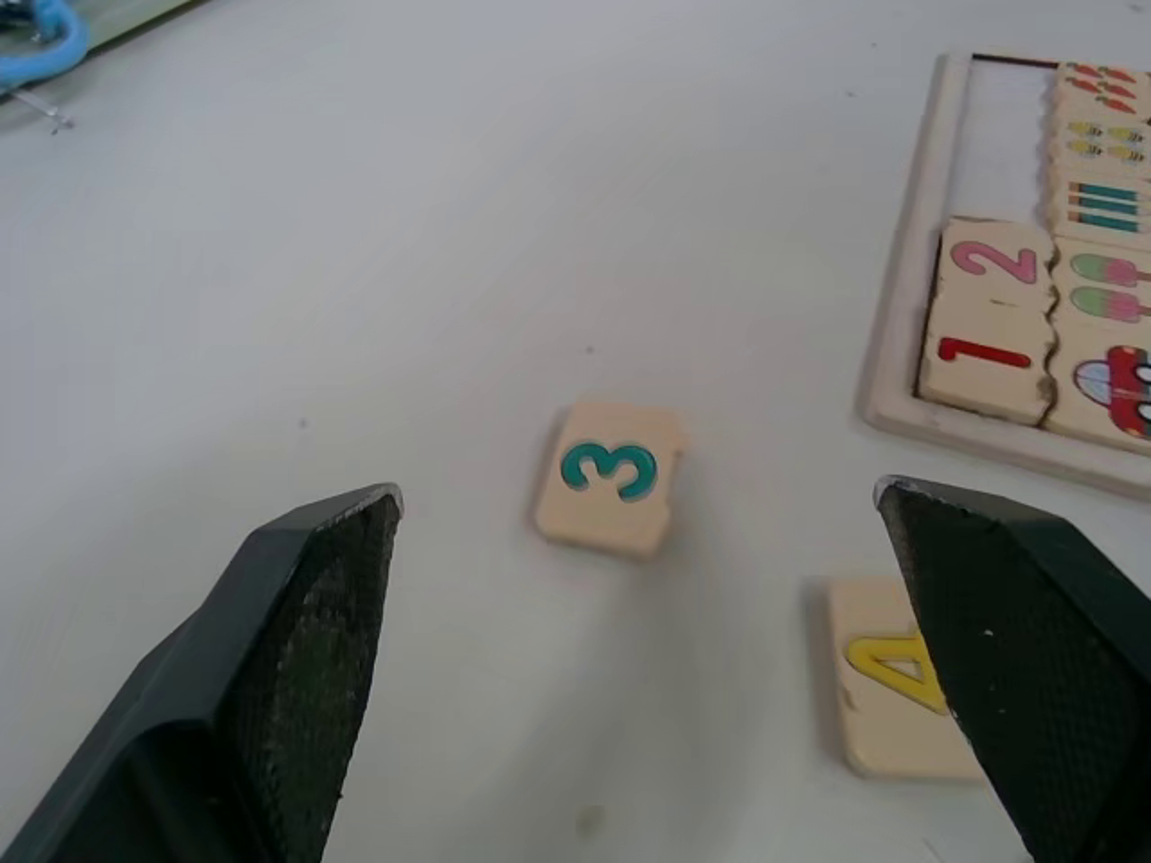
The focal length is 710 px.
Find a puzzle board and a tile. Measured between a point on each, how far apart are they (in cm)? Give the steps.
Puzzle board: pixel (1013, 340), depth ≈ 16.6 cm
Tile: pixel (608, 475), depth ≈ 15.5 cm
Difference in the image plane ≈ 10.2 cm
Depth difference = 16.6 - 15.5 = 1.1 cm
Distance = √(difference in the image plane² + depth difference²) = √(10.2² + 1.1²) = 10.3 cm
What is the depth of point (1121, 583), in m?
0.066
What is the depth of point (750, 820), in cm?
11.3
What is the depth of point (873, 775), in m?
0.116
